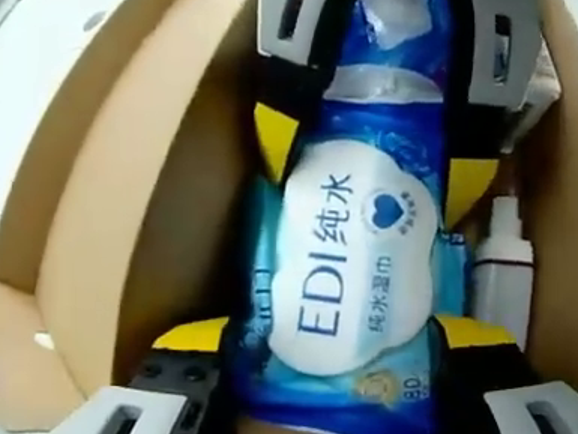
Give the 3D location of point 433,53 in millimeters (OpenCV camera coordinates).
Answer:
(68, -78, 127)

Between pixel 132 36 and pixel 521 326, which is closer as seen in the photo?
pixel 521 326

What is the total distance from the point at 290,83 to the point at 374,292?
0.297 feet

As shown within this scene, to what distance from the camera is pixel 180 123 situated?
0.098 metres

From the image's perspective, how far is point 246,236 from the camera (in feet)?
0.467

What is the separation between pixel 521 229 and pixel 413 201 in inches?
2.36

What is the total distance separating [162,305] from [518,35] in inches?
5.90

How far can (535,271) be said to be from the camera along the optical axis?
0.383 feet

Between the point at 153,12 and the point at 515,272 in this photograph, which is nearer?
the point at 515,272

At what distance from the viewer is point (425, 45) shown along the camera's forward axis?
0.125 m

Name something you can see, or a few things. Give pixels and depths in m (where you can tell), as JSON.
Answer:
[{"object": "shoe box", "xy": [129, 197]}, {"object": "white table", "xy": [24, 77]}, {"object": "white bottle", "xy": [502, 265], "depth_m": 0.118}]

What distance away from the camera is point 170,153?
0.096 m

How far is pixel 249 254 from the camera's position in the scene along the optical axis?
13.9cm

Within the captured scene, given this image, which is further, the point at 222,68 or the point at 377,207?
the point at 377,207

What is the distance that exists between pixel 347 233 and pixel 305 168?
0.119 ft

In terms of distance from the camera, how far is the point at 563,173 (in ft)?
0.338

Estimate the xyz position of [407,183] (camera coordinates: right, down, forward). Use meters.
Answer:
(0.053, -0.014, 0.136)

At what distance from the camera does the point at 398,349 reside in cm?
11.9
